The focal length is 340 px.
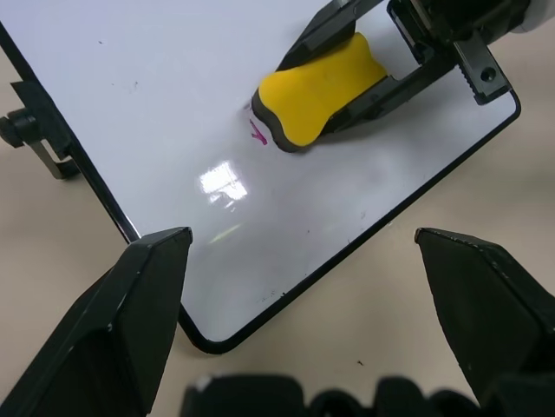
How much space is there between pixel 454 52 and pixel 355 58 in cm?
4.6

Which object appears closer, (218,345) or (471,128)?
(218,345)

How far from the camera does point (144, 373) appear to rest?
0.068m

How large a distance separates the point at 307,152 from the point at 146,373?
13.2 centimetres

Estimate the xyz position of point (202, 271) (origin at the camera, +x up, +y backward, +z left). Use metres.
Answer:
(-0.026, -0.146, 0.032)

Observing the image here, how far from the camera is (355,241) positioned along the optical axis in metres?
0.174

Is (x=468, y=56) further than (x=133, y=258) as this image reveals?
Yes

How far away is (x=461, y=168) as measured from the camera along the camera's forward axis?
0.711ft

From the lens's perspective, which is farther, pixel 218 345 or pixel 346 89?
pixel 346 89

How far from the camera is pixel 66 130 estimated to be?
5.42 inches

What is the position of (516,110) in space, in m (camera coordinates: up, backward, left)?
(0.072, -0.245, -0.174)

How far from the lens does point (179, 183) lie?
15.1 cm

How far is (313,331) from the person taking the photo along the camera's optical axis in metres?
0.155

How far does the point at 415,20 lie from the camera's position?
0.534 ft

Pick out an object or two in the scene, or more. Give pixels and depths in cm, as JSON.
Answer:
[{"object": "small purple-pink drawing", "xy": [257, 134], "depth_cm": 16.9}, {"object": "yellow eraser", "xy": [317, 91], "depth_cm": 16.9}]

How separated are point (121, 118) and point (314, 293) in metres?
0.118

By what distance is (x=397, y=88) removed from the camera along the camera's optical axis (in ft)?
0.528

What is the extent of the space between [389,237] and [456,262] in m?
0.104
